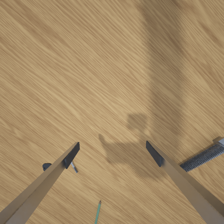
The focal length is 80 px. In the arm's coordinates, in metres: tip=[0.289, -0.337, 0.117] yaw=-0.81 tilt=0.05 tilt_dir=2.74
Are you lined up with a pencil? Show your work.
Pencil: at (97, 212)
Spot straight below the gripper: (113, 125)
Gap right in the picture ≈ -0.054 m
Gap up in the picture ≈ -0.270 m
Picture right, in the arm's axes = (cos(yaw), sin(yaw)) = (cos(-0.81), sin(-0.81)) = (0.689, -0.724)
Picture up, in the arm's axes = (-sin(yaw), cos(yaw)) = (0.724, 0.689)
Move = gap right · picture right + gap up · picture up = -0.054 · (0.689, -0.724) + (-0.270) · (0.724, 0.689) = (-0.233, -0.147) m
New position = tip + move = (0.289, -0.337) + (-0.233, -0.147) = (0.056, -0.484) m
Length of the move = √((-0.233)² + (-0.147)²) = 0.275 m
Lined up (within 0.02 m)? 0.275 ≥ 0.02, so no
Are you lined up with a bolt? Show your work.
Bolt: at (74, 167)
Spot straight below the gripper: (113, 125)
Gap right in the picture ≈ -0.111 m
Gap up in the picture ≈ -0.115 m
Picture right, in the arm's axes = (cos(yaw), sin(yaw)) = (cos(-0.81), sin(-0.81)) = (0.689, -0.724)
Picture up, in the arm's axes = (-sin(yaw), cos(yaw)) = (0.724, 0.689)
Move = gap right · picture right + gap up · picture up = -0.111 · (0.689, -0.724) + (-0.115) · (0.724, 0.689) = (-0.160, 0.001) m
New position = tip + move = (0.289, -0.337) + (-0.160, 0.001) = (0.129, -0.336) m
Length of the move = √((-0.160)² + 0.001²) = 0.160 m
Lined up (within 0.02 m)? 0.160 ≥ 0.02, so no
